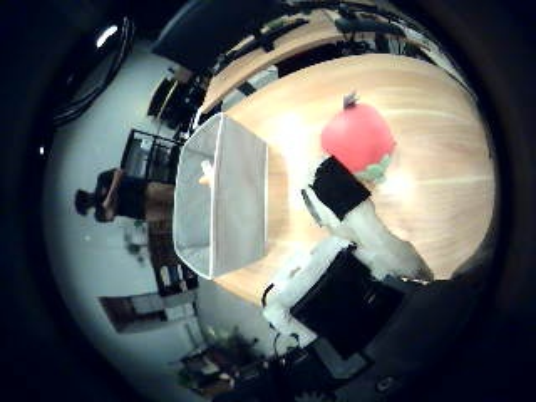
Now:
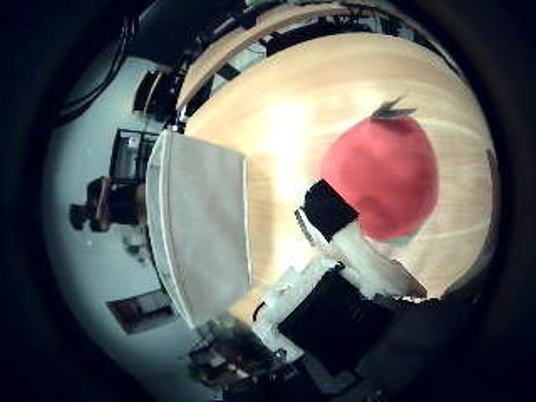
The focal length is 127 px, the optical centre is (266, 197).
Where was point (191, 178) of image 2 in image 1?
[231, 148]
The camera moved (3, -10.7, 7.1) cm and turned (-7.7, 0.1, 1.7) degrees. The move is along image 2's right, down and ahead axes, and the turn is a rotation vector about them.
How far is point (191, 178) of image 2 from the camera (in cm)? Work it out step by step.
Match in image 1: (231, 148)
Lens distortion: too large to triangulate
Depth ≈ 16.4 cm
